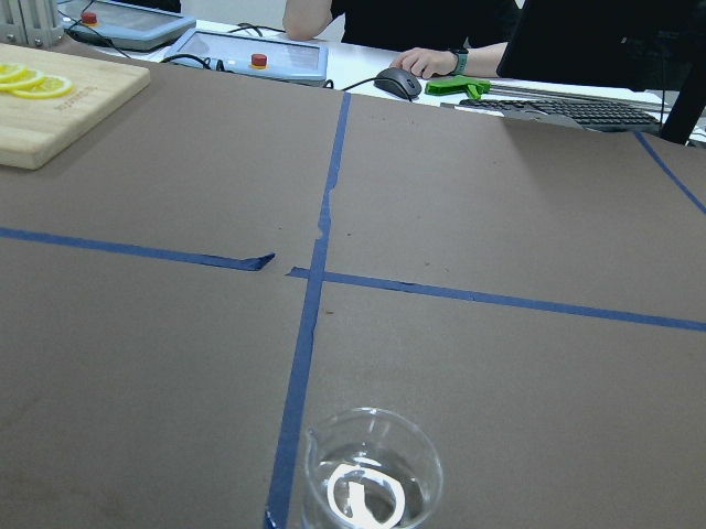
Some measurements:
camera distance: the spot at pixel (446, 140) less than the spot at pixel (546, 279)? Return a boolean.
false
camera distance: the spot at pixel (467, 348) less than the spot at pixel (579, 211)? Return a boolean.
true
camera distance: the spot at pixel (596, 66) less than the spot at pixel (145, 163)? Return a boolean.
false
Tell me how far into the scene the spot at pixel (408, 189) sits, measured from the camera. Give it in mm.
488 mm
